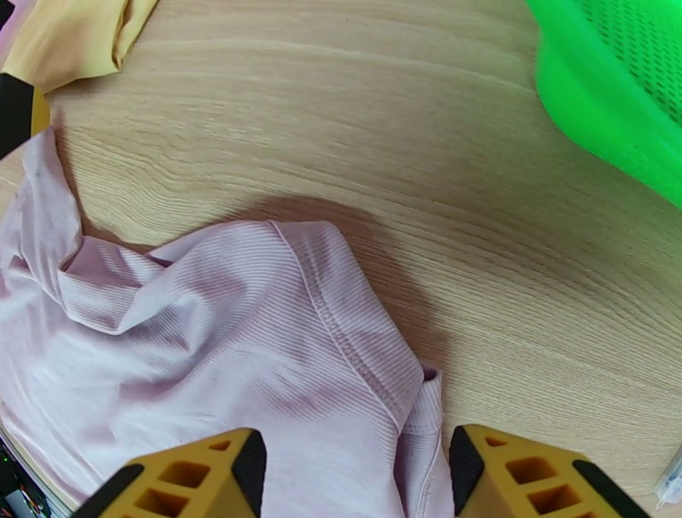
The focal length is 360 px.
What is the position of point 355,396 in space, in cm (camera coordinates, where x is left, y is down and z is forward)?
(0.0, 5.9, 15.9)

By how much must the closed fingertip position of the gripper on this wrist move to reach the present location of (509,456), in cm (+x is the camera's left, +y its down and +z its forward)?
(-3.4, -0.5, -2.1)

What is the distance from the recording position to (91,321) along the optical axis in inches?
7.28

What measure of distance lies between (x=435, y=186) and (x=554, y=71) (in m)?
0.08

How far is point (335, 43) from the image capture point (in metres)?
0.16

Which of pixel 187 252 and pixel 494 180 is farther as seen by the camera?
pixel 187 252

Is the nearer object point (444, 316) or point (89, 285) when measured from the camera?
point (444, 316)

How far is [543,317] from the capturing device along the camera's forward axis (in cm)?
15.6

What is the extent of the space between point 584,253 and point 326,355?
0.447ft

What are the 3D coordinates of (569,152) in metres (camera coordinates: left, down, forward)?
(-0.108, -0.059, 0.149)

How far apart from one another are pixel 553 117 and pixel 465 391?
14.1cm

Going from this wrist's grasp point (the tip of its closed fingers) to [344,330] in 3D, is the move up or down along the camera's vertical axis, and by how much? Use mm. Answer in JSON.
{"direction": "up", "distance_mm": 21}

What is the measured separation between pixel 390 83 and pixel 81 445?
0.35 metres

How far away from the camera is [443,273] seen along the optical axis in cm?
16.2

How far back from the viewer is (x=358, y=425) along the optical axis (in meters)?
0.16

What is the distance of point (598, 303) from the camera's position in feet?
0.50

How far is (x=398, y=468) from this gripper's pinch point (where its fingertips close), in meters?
0.10

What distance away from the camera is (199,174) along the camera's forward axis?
0.581 ft

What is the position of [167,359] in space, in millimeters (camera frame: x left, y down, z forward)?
(111, 54, 187)

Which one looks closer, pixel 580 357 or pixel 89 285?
pixel 580 357

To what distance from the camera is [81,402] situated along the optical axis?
197 millimetres

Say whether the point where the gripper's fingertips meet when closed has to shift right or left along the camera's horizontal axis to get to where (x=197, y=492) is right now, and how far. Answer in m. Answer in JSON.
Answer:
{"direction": "left", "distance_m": 0.034}

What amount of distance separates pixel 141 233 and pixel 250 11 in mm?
151

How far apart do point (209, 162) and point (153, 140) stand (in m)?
0.05

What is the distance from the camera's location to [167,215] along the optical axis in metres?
0.18
